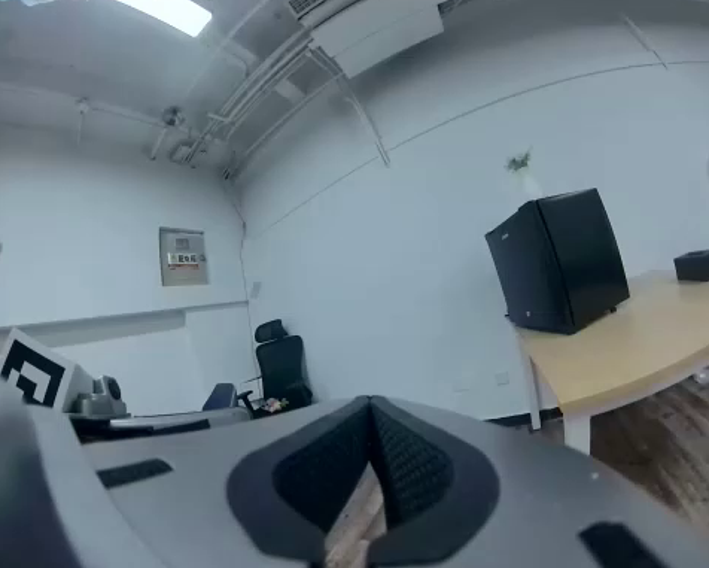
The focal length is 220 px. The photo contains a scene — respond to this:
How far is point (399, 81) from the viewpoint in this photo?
1527 millimetres

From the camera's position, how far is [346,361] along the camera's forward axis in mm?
1806

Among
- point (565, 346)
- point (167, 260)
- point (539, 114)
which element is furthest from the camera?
point (167, 260)

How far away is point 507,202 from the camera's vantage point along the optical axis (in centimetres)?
119.3

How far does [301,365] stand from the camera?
6.543ft

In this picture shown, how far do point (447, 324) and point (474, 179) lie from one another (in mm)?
983

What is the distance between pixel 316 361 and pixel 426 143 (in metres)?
2.002

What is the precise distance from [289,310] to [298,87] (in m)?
2.228

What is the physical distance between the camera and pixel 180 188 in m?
2.008

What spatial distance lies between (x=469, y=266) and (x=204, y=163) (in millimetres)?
2958

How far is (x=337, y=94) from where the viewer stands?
1833 mm

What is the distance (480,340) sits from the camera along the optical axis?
1.290 m

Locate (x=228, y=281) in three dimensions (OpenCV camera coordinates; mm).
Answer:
(-1333, -33, 2234)

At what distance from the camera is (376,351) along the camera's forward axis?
1.669 m

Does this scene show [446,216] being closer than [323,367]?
Yes

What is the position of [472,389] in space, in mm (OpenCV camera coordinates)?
(786, 713, 1306)

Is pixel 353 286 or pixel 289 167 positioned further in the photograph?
pixel 289 167

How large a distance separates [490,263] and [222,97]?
2.711 m

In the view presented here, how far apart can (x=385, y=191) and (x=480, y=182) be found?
0.685 m

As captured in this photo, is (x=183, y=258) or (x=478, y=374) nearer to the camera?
(x=478, y=374)

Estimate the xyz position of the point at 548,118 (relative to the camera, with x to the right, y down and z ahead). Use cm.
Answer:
(128.2, -112.8, 99.2)

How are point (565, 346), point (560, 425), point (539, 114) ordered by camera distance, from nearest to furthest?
point (565, 346) < point (560, 425) < point (539, 114)

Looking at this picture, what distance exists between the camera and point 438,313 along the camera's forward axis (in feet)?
4.690
